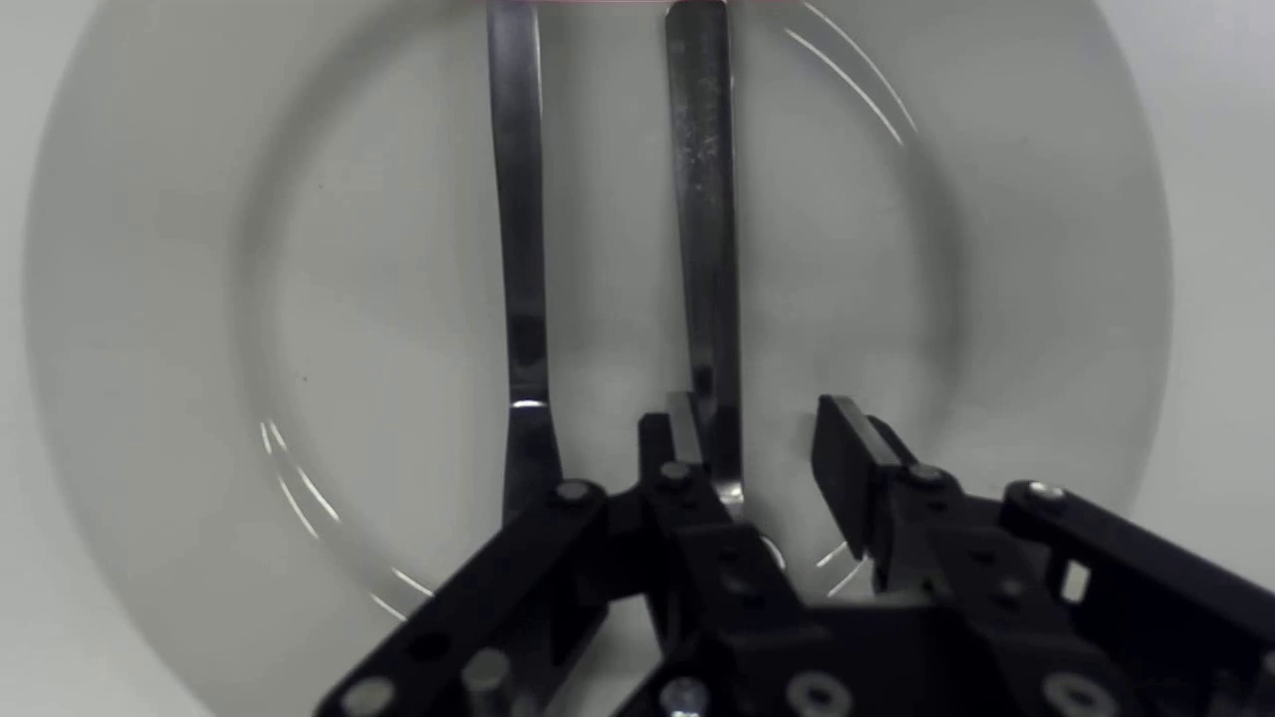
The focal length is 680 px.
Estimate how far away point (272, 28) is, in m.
0.16
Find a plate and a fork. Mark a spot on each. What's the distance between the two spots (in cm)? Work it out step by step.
Plate: pixel (378, 318), depth ≈ 17.2 cm
Fork: pixel (707, 199), depth ≈ 15.9 cm
Difference in the image plane ≈ 8.6 cm
Depth difference = 17.2 - 15.9 = 1.3 cm
Distance = sqrt(difference in the image plane^2 + depth difference^2) = sqrt(8.6^2 + 1.3^2) = 8.7 cm
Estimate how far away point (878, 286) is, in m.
0.17
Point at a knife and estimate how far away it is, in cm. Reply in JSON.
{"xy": [521, 199], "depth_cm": 16.0}
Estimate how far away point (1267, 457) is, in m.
0.17
